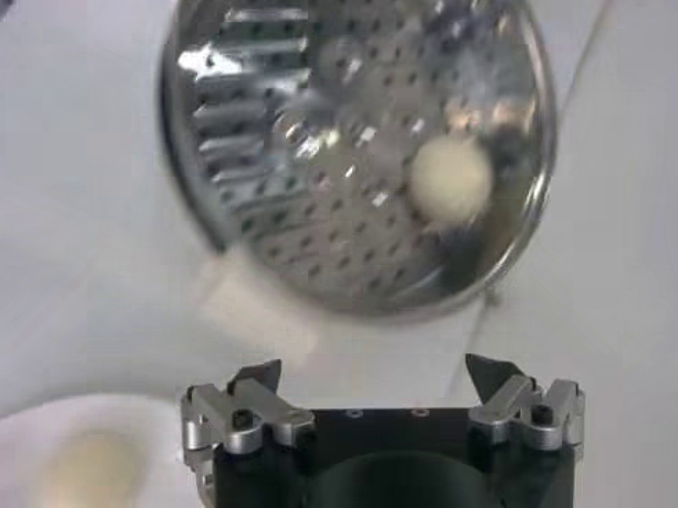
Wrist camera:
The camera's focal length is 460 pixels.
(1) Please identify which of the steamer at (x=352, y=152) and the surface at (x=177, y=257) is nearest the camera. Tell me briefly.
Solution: The nearer one is the steamer at (x=352, y=152).
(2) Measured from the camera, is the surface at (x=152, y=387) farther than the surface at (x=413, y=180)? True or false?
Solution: true
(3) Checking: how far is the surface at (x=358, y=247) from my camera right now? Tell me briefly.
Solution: About 36.3 centimetres.
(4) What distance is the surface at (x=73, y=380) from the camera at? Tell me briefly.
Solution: Depth: 41.8 centimetres.
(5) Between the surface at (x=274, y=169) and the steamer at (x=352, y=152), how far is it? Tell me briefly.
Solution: Just about 6.6 centimetres.
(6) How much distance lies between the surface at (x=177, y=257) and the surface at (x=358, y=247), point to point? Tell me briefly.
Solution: Estimated: 19.6 centimetres.
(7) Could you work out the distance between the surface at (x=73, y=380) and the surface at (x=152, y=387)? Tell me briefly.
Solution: Around 6.7 centimetres, point to point.
